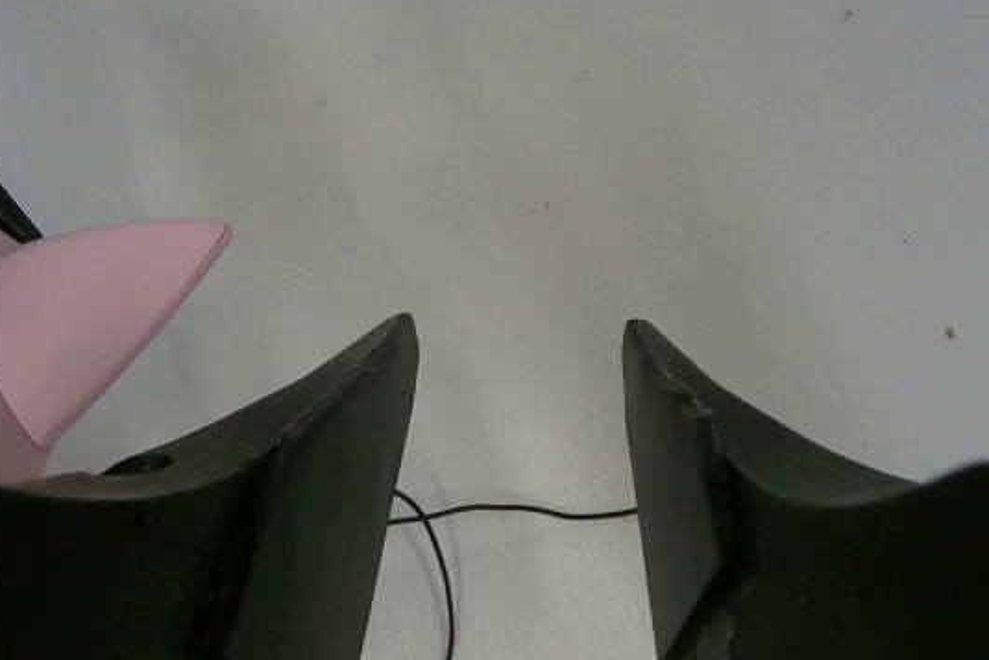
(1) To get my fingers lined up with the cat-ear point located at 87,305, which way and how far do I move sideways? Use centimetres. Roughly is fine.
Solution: 8 cm to the left
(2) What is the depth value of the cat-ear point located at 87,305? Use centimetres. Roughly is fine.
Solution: 14 cm
